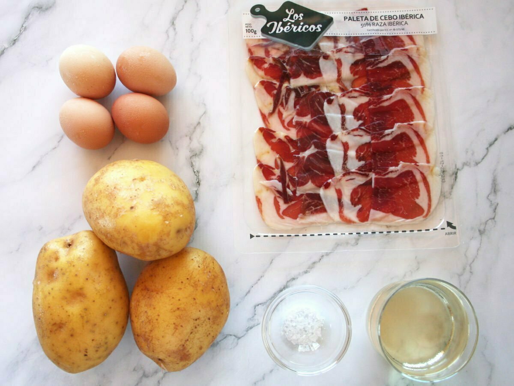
Please report the distance between the lens and the white label strip. In inches, please. Roughly is fine. Digits only. -> 21
From where this photo was taken, how far away is the sliced iberian ham @ [344, 131], in inches? Roughly is fine. Digits only. -> 21
How far is the brown egg @ [146, 71] from me, looking through this camera, in inches? Roughly is fine. Digits only. -> 19
Given the potato @ [79, 301] and the spot at [29, 129], return the one closer to the camera. -> potato @ [79, 301]
So how far away from us is the small glass bowl of salt @ [306, 329] in this picture, in inches? Roughly is fine. Digits only. -> 19
Tell me if the spot at [255, 255] is beyond 50 inches from the camera. Reply YES or NO. -> NO.
